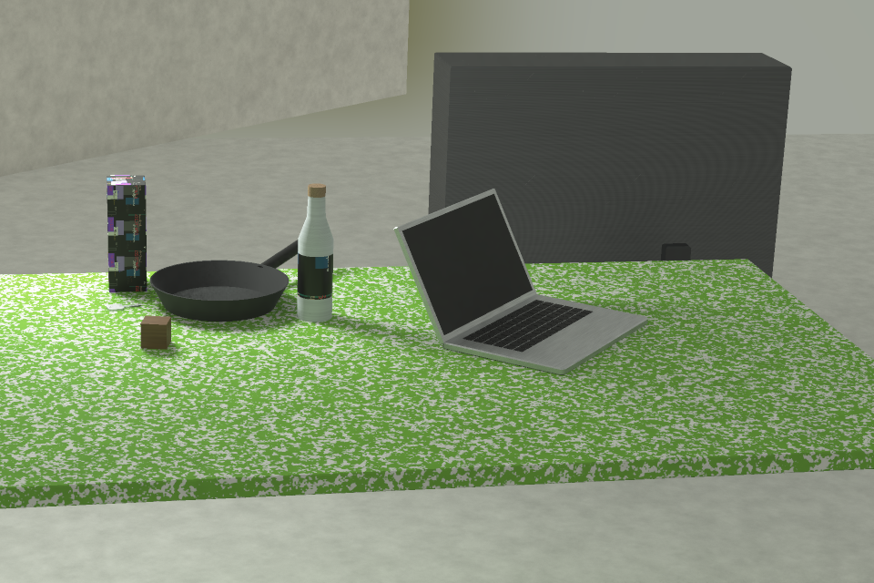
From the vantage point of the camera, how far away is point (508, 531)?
4097mm

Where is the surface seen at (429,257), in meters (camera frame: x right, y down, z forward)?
(-0.013, -0.057, 3.054)

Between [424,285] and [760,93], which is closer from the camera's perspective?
[424,285]

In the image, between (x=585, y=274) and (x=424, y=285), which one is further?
(x=585, y=274)

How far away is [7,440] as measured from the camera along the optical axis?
2576 millimetres

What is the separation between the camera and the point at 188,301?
308.6 cm

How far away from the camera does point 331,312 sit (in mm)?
3152

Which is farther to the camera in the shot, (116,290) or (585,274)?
(585,274)

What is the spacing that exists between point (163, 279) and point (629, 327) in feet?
2.678

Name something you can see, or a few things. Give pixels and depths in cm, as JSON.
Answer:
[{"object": "pan", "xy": [223, 288], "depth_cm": 327.9}, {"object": "laptop", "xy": [499, 293], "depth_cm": 319.1}]

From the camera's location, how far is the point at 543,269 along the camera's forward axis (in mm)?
3483

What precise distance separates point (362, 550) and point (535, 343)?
1.111 m

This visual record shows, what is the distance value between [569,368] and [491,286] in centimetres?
30.4

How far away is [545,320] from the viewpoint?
314.6 cm

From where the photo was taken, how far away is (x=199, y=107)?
774.4 cm

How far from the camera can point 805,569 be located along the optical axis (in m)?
3.966

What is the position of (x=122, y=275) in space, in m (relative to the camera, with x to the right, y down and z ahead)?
(-0.553, -0.028, 3.238)

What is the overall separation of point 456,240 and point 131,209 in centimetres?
57.3
